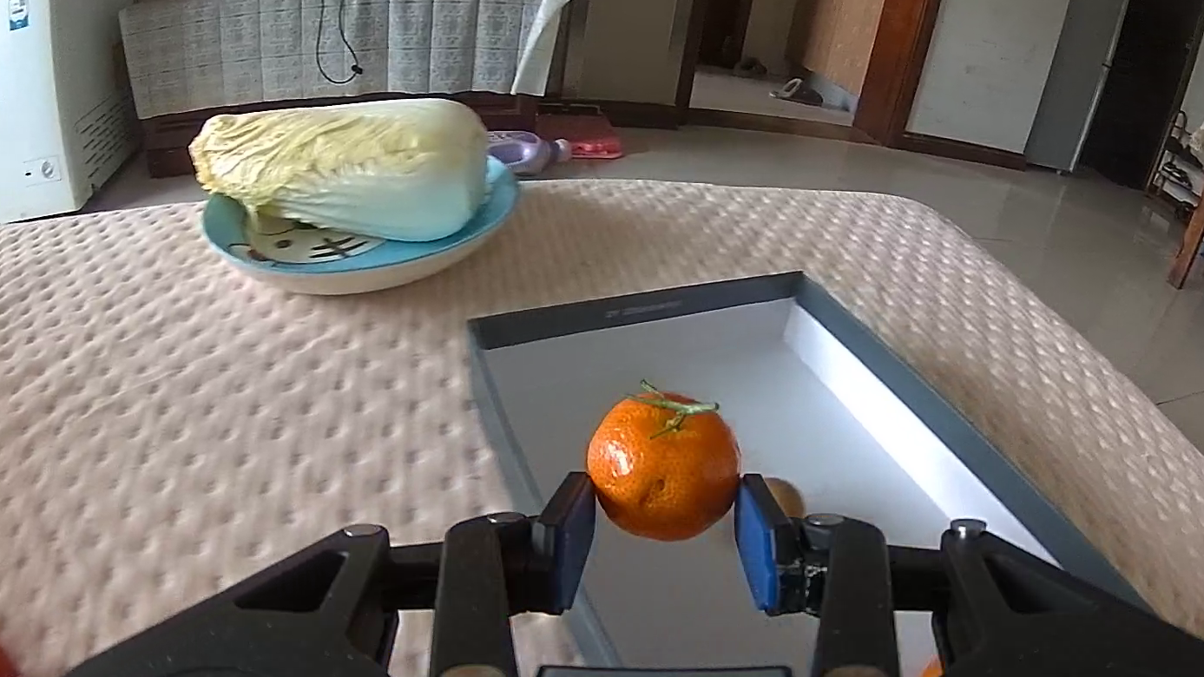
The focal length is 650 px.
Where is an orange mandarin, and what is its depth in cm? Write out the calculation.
Position in the image: (664, 467)
Opposite edges: (641, 537), (685, 395)
Span in the image = √((685 - 641)² + (537 - 395)²) = 149 px
True span ≈ 3.4 cm
Depth = focal length · true span / span in the image = 650 · 3.4 / 149 = 14.8 cm
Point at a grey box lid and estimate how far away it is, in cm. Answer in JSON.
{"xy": [495, 393], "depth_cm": 22.0}
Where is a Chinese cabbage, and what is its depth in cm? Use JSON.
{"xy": [347, 167], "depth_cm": 31.6}
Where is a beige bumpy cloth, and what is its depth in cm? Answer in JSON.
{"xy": [191, 419], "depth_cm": 22.7}
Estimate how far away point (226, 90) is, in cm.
129.2
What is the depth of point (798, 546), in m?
0.10
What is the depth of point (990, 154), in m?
2.67
